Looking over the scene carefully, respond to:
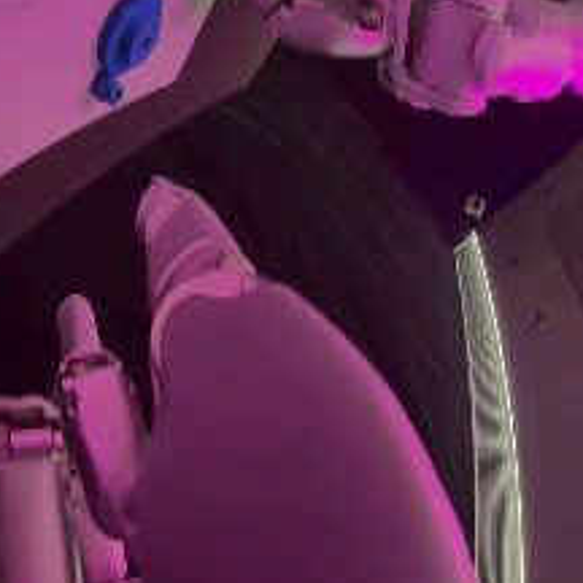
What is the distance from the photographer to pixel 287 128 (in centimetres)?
171.1

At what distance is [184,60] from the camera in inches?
15.48

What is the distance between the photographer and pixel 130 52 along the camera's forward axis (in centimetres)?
22.7

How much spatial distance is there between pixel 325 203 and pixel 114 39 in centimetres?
142.9

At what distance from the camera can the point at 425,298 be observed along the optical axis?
6.272ft

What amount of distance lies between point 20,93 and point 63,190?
0.167 m

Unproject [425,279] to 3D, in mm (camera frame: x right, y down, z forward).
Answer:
(746, -68, 2019)

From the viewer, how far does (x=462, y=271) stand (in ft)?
8.164

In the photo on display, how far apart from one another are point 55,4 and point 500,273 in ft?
8.474

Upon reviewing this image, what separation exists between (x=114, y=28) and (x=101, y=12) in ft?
0.046

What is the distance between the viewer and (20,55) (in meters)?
0.147

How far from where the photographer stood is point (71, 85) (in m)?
0.213

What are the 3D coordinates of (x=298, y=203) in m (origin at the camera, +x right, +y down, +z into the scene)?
(0.032, -0.279, 1.463)

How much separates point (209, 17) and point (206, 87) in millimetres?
186

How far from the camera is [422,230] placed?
234.7cm

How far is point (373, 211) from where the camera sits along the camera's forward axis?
192.9cm

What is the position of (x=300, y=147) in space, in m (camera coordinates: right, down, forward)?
(0.060, -0.541, 1.703)

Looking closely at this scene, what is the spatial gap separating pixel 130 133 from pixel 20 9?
0.275 m
